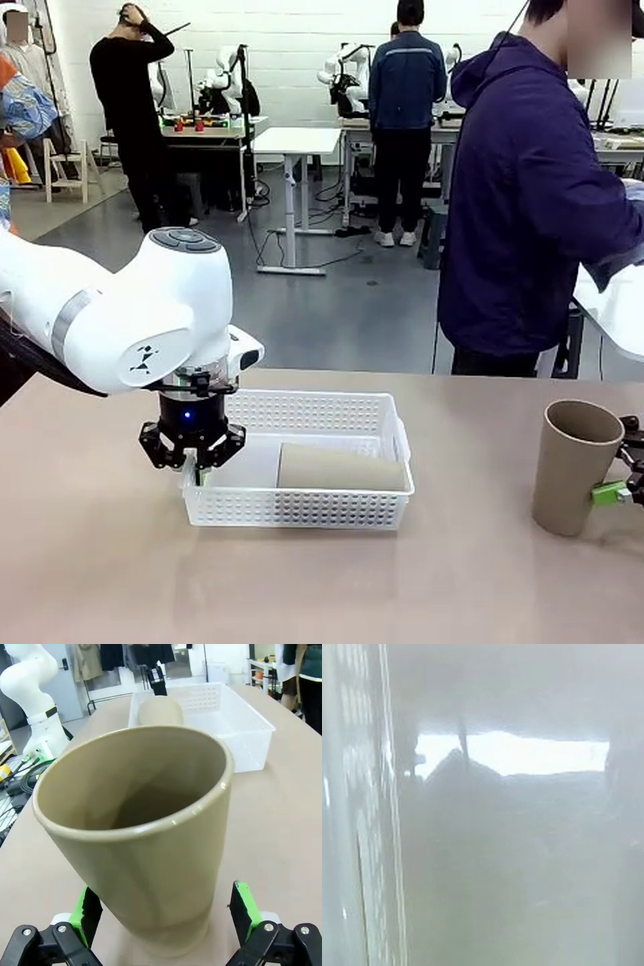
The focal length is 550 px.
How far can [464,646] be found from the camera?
157 mm

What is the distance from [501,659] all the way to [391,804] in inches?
2.15

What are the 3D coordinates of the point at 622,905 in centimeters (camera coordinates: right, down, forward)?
(4.8, 3.3, 18.2)

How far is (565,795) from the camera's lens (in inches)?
6.73

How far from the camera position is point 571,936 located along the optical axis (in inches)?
7.13

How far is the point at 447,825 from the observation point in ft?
0.550

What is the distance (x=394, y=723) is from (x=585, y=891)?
0.266 feet

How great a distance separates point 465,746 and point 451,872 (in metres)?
0.039

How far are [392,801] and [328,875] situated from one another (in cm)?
8.3

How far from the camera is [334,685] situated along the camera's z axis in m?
0.086

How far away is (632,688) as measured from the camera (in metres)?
0.167

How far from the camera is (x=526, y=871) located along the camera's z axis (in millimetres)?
174

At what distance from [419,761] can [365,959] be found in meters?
0.077

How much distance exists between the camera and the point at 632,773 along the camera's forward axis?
0.566ft

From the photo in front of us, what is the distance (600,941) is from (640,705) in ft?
0.257

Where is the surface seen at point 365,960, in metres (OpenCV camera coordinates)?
(-0.021, 0.029, 0.098)

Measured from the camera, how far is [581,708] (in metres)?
0.166

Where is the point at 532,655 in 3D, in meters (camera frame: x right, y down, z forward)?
(0.016, -0.044, 0.161)
